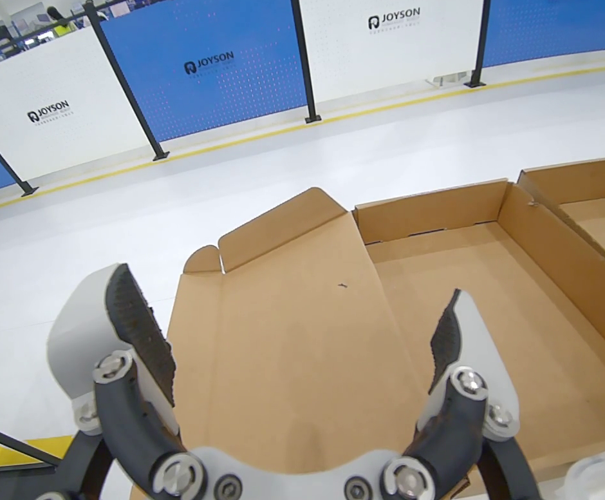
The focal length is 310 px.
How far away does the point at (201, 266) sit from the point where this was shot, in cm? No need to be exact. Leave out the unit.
44
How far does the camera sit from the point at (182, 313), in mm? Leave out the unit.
392
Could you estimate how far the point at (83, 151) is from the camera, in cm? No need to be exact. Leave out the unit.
265
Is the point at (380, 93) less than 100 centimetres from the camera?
no
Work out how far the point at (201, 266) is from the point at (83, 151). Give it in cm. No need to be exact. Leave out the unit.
297
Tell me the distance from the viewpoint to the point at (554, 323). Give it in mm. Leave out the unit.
319
